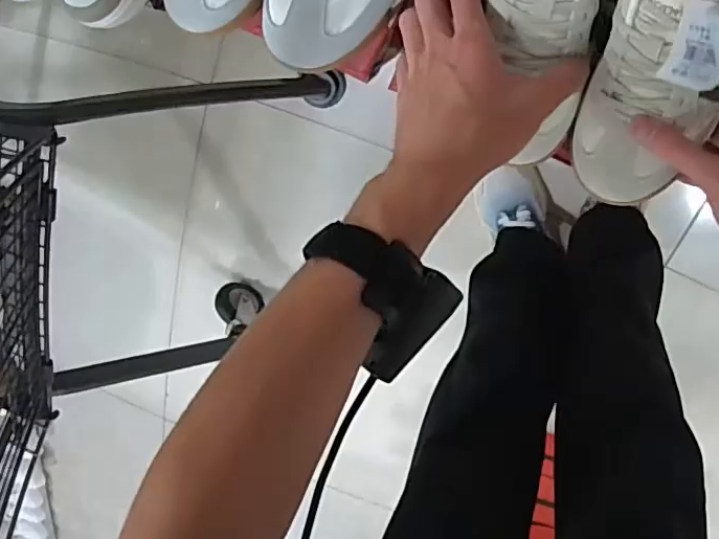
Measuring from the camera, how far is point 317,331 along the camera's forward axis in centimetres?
30.3

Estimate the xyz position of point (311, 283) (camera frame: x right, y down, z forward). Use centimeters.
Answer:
(-2.3, 0.6, 31.3)

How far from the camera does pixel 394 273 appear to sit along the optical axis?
0.32 m

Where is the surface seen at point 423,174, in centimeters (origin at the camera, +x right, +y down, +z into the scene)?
(3.2, -4.9, 32.7)

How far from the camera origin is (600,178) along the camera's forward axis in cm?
42.6

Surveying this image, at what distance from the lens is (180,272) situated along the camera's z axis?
1.25 m

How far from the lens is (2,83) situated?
1145 mm

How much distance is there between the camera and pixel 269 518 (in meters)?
0.29

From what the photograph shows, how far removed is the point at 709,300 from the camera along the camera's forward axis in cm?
96.9

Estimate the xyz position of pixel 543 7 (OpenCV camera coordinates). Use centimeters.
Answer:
(10.3, -15.9, 35.2)

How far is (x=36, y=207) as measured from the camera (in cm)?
65.1

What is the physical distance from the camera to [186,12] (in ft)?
1.46
